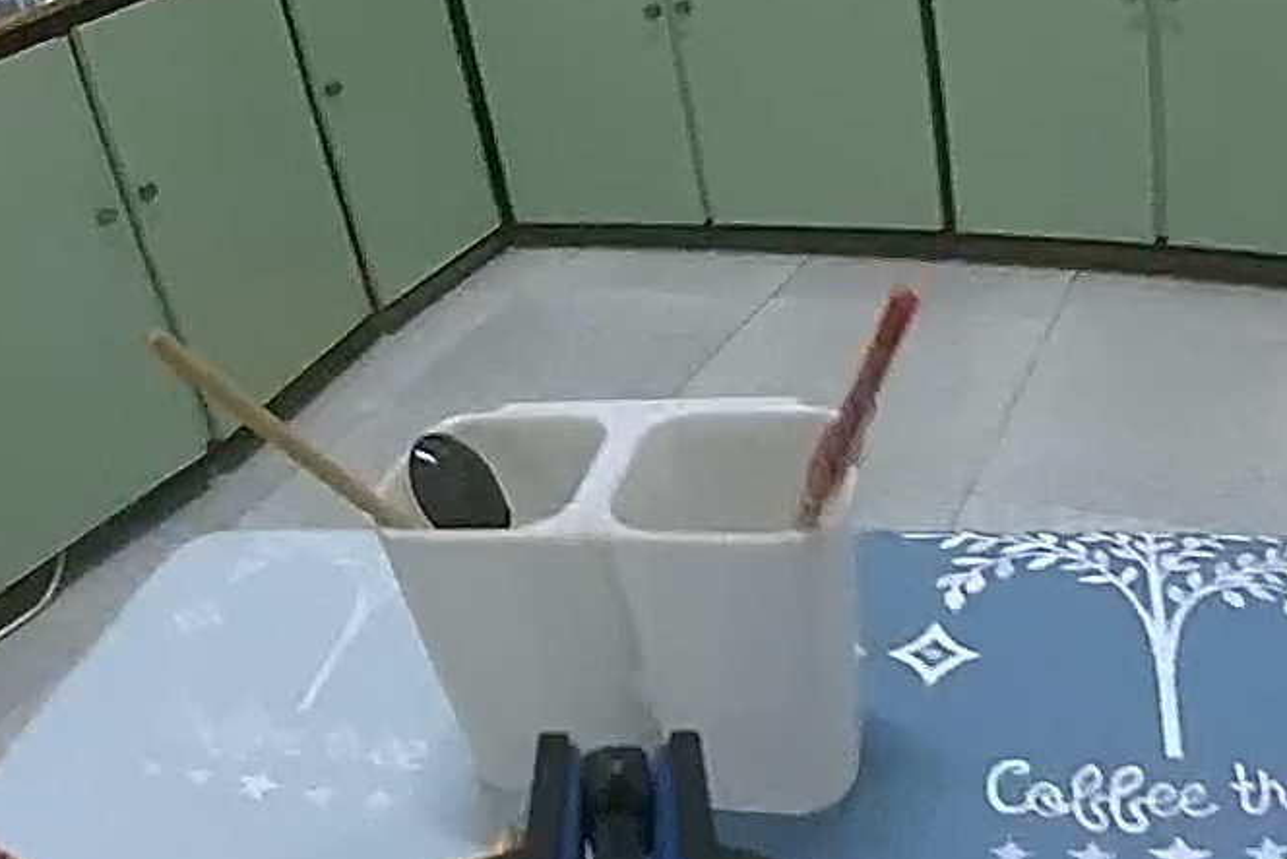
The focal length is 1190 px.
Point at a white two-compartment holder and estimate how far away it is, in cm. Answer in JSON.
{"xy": [648, 590], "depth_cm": 34.8}
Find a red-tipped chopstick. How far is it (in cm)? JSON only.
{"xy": [842, 433], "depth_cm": 30.8}
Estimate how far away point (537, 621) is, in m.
0.370
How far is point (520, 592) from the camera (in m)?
0.364
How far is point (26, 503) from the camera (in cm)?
156.0
